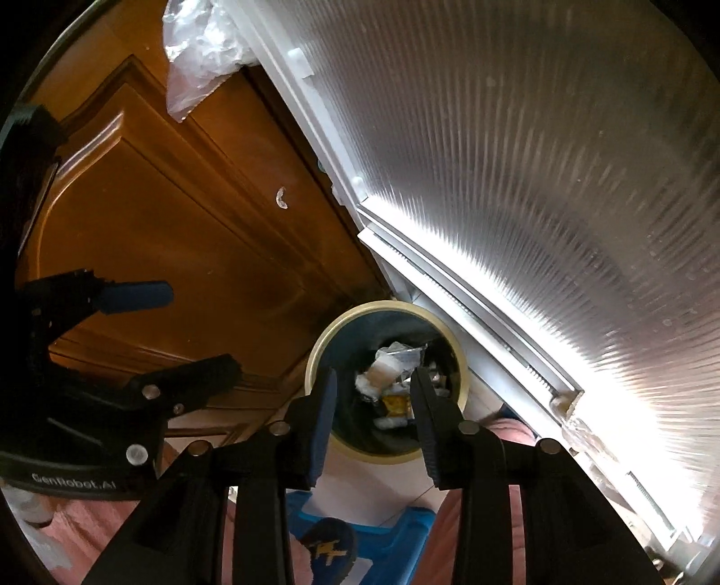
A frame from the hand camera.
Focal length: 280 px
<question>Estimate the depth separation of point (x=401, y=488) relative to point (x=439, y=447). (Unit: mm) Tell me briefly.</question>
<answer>Point (x=401, y=488) sits 474 mm further back.</answer>
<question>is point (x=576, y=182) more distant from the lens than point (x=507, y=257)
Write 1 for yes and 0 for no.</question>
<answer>0</answer>
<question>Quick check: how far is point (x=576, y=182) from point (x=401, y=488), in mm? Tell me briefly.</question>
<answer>Roughly 663 mm in a straight line.</answer>
